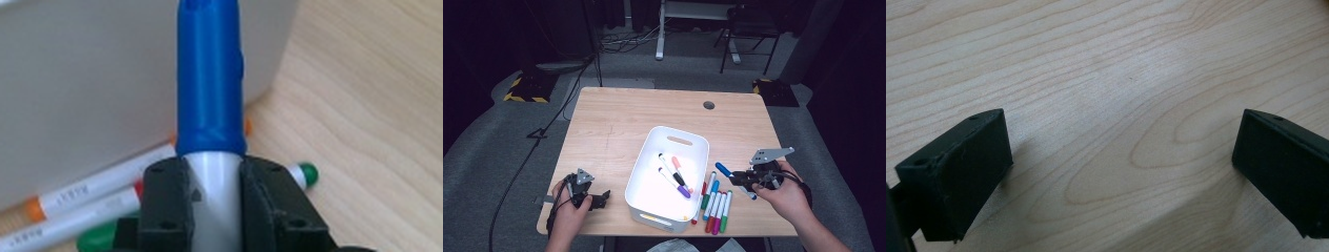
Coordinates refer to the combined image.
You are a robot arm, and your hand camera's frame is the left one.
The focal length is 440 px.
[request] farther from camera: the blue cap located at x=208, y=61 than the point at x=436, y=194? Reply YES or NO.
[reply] NO
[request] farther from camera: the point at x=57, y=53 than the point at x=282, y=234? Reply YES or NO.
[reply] YES
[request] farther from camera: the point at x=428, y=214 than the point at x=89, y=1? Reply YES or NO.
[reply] YES
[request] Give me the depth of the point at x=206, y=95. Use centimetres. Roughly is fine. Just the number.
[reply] 10
